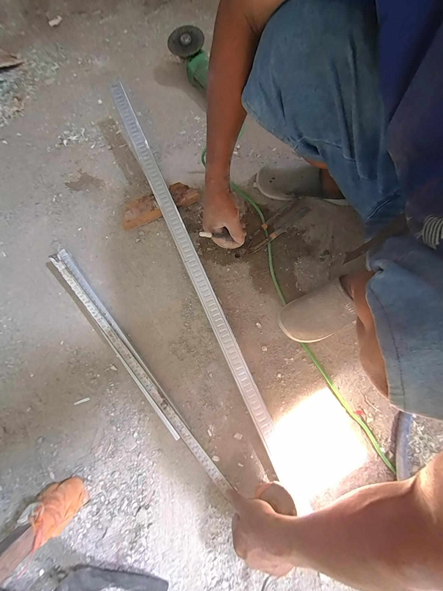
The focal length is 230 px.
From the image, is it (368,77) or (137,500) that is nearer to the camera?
(368,77)

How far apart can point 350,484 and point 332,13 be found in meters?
0.697

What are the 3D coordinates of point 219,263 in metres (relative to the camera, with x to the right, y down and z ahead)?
(-0.004, -0.079, 0.566)

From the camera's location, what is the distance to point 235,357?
482 millimetres

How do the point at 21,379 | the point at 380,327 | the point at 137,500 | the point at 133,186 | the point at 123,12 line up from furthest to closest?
1. the point at 123,12
2. the point at 133,186
3. the point at 21,379
4. the point at 137,500
5. the point at 380,327

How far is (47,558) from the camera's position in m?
0.424

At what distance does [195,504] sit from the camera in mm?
450

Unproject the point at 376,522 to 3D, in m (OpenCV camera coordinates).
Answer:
(0.152, 0.222, 0.229)

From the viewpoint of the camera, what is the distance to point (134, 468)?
1.495 feet

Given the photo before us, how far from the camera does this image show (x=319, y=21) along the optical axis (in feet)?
0.733

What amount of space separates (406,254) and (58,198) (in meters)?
0.745

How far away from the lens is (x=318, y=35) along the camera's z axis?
0.752 feet

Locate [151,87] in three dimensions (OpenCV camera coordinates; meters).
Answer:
(-0.209, -0.622, 0.699)

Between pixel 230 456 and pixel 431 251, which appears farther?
pixel 230 456

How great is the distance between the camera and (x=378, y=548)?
8.48 inches

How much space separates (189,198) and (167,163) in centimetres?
14.9

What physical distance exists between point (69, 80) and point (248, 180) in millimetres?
645

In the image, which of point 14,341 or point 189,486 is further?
point 14,341

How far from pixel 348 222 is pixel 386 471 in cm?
54.4

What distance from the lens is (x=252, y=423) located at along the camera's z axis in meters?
0.485

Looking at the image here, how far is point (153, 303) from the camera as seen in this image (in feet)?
1.775

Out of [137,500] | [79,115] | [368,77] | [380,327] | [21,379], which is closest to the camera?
[380,327]

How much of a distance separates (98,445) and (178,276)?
1.260ft
